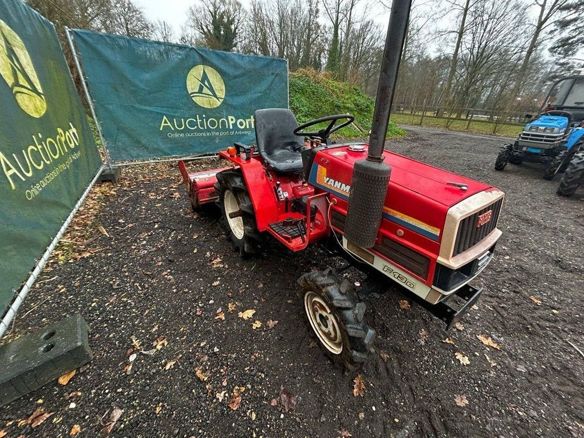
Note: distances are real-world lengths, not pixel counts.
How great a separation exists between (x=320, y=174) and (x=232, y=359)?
1525 mm

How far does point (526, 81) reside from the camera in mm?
17469

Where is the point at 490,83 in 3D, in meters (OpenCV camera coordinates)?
(13.76, -9.38, 17.64)

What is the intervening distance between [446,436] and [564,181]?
18.6ft

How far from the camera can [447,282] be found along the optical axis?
1404mm

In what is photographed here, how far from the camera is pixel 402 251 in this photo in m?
1.54

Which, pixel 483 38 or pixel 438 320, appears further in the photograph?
pixel 483 38

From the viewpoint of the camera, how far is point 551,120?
5.84 m

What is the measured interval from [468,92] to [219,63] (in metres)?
19.9

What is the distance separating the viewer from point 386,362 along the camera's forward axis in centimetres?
187

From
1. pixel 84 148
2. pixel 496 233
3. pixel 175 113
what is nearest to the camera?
pixel 496 233

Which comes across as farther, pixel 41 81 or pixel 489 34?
pixel 489 34

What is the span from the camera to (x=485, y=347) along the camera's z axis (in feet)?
6.59

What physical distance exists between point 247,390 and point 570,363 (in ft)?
7.77

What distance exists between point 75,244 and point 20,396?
179 centimetres

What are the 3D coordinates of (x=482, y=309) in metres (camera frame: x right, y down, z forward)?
(1.76, 0.83, 2.35)

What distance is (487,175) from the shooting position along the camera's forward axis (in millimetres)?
6223

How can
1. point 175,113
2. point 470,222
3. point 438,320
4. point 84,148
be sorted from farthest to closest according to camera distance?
1. point 175,113
2. point 84,148
3. point 438,320
4. point 470,222

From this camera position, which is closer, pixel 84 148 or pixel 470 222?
pixel 470 222

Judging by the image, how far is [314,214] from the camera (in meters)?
2.21

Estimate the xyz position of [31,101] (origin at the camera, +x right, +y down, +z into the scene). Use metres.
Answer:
(-2.84, -1.28, 2.78)

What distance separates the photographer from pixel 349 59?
19391 mm

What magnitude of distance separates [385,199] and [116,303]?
2.38m
